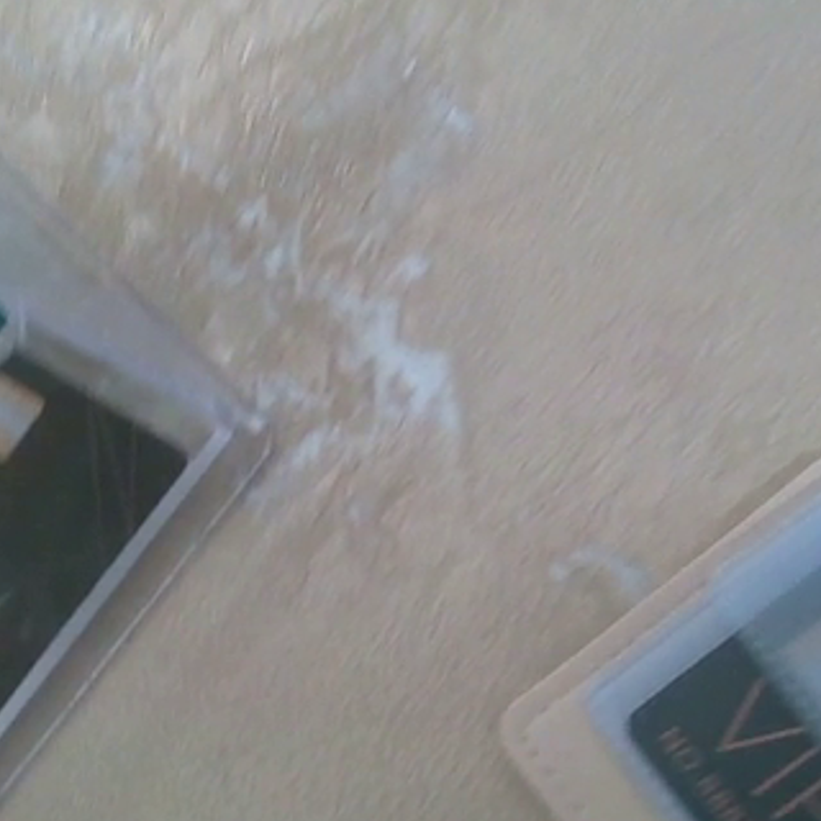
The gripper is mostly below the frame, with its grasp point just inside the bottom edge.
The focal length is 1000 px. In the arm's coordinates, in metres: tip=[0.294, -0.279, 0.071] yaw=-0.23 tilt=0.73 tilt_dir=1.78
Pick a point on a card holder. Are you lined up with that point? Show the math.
Card holder: at (642, 778)
Going straight down, the gripper lands at: (517, 743)
Error right in the picture ≈ 0.017 m
Error up in the picture ≈ -0.004 m
Picture right, in the arm's axes = (cos(yaw), sin(yaw)) = (cos(-0.23), sin(-0.23)) = (0.974, -0.228)
Picture up, in the arm's axes = (-sin(yaw), cos(yaw)) = (0.228, 0.974)
Move = error right × picture right + error up × picture up = 0.017 × (0.974, -0.228) + (-0.004) × (0.228, 0.974) = (0.016, -0.008) m
Target = tip + move = (0.294, -0.279) + (0.016, -0.008) = (0.310, -0.287) m
Distance to move = √(0.016² + (-0.008)²) = 0.018 m
Lined up (within 0.02 m)? 0.018 < 0.02, so yes
